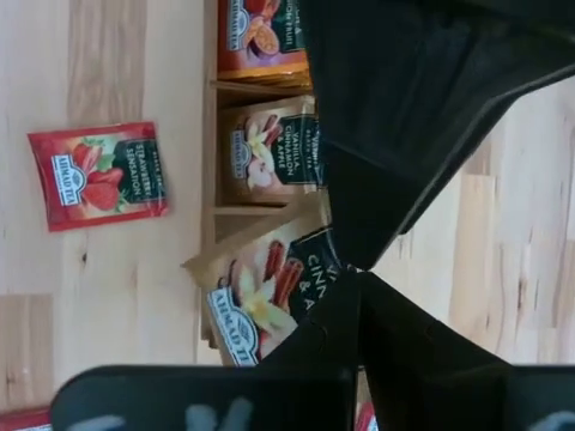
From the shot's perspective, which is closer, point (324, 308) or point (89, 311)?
point (324, 308)

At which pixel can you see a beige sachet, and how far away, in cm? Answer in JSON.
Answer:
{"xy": [259, 298], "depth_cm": 13.2}

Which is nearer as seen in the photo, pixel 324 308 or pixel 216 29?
pixel 324 308

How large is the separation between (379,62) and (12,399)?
321 millimetres

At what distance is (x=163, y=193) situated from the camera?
0.924ft

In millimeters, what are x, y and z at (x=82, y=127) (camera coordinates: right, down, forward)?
(-136, -59, 270)

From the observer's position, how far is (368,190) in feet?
0.301

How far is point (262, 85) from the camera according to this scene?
246 mm

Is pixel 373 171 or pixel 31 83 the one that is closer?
pixel 373 171

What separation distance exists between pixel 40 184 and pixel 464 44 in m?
0.279

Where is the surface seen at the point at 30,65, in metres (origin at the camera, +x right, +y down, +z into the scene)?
(-0.163, -0.096, 0.261)

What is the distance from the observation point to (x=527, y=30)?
0.187 ft

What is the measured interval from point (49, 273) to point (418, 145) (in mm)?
274

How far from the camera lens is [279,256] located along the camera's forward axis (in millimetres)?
124

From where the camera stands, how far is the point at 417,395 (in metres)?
0.056

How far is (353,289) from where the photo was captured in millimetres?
91

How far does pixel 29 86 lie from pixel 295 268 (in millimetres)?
240

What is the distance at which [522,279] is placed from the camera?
35.7 cm
